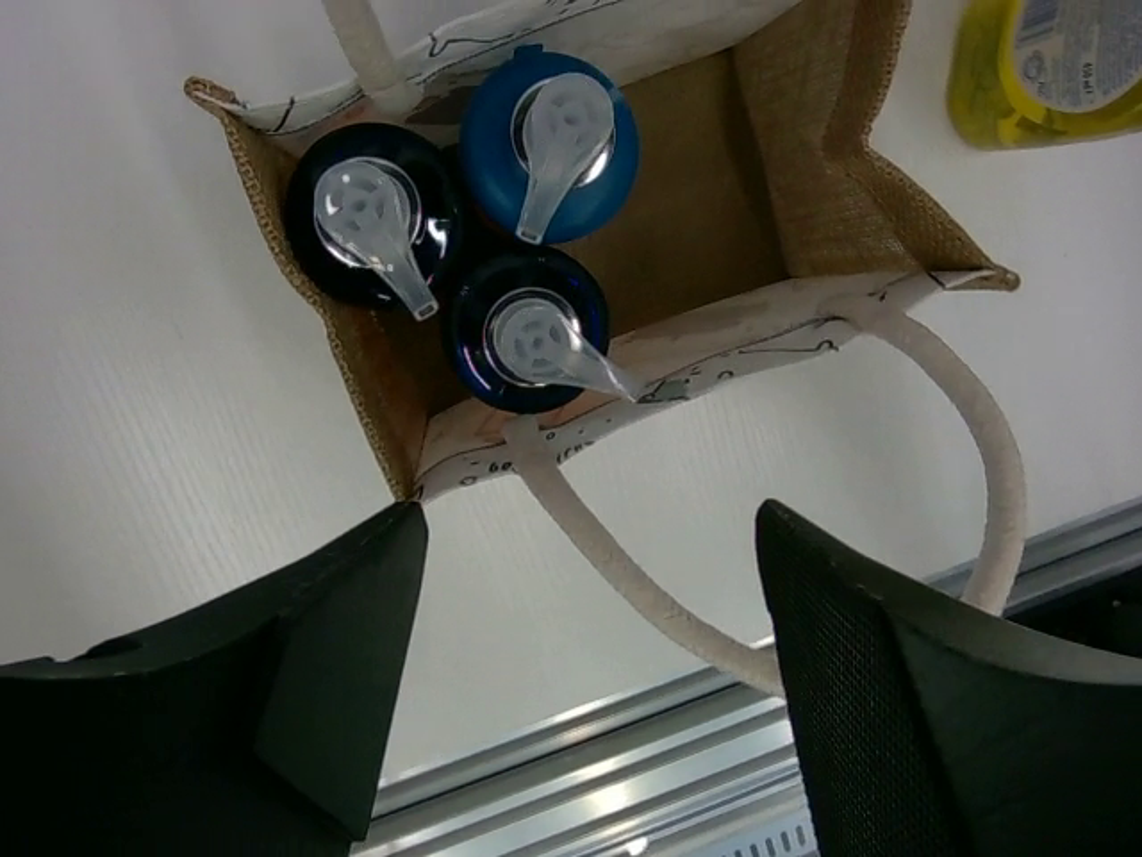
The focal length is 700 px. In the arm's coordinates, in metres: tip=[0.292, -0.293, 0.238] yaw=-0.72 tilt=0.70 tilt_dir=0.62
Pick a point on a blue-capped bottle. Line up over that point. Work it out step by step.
Blue-capped bottle: pixel (548, 138)
Where the gripper would land: (548, 454)
Offset right in the image ≈ -0.002 m
Offset up in the image ≈ 0.084 m
Image right, in the arm's axes = (cos(yaw), sin(yaw)) = (cos(-0.72), sin(-0.72)) = (0.752, -0.659)
Image up, in the arm's axes = (-sin(yaw), cos(yaw)) = (0.659, 0.752)
Move = offset right * image right + offset up * image up = -0.002 * (0.752, -0.659) + 0.084 * (0.659, 0.752) = (0.054, 0.064) m
Goal = tip + move = (0.292, -0.293) + (0.054, 0.064) = (0.346, -0.229) m
Length of the move = sqrt(0.054^2 + 0.064^2) = 0.084 m
Lined up to begin with (within 0.02 m)? 0.084 >= 0.02, so no
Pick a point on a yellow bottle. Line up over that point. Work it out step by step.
Yellow bottle: pixel (1044, 70)
Where the gripper would land: (548, 454)
Offset right in the image ≈ 0.238 m
Offset up in the image ≈ 0.145 m
Image right, in the arm's axes = (cos(yaw), sin(yaw)) = (cos(-0.72), sin(-0.72)) = (0.752, -0.659)
Image up, in the arm's axes = (-sin(yaw), cos(yaw)) = (0.659, 0.752)
Move = offset right * image right + offset up * image up = 0.238 * (0.752, -0.659) + 0.145 * (0.659, 0.752) = (0.275, -0.048) m
Goal = tip + move = (0.292, -0.293) + (0.275, -0.048) = (0.567, -0.341) m
Length of the move = sqrt(0.275^2 + (-0.048)^2) = 0.279 m
Lined up to begin with (within 0.02 m)? 0.279 >= 0.02, so no
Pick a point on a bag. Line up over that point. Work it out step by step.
Bag: pixel (839, 236)
Where the gripper would land: (548, 454)
Offset right in the image ≈ 0.127 m
Offset up in the image ≈ 0.069 m
Image right, in the arm's axes = (cos(yaw), sin(yaw)) = (cos(-0.72), sin(-0.72)) = (0.752, -0.659)
Image up, in the arm's axes = (-sin(yaw), cos(yaw)) = (0.659, 0.752)
Move = offset right * image right + offset up * image up = 0.127 * (0.752, -0.659) + 0.069 * (0.659, 0.752) = (0.141, -0.032) m
Goal = tip + move = (0.292, -0.293) + (0.141, -0.032) = (0.433, -0.325) m
Length of the move = sqrt(0.141^2 + (-0.032)^2) = 0.145 m
Lined up to begin with (within 0.02 m)? 0.145 >= 0.02, so no
